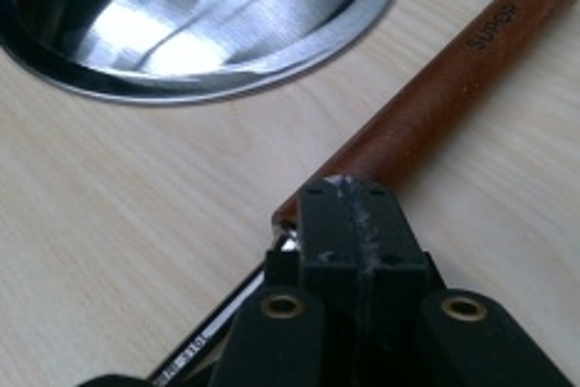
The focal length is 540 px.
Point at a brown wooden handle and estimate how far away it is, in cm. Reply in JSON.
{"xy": [388, 149], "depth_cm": 11.0}
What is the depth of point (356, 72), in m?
0.16
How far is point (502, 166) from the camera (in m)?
0.14
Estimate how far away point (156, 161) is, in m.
0.14
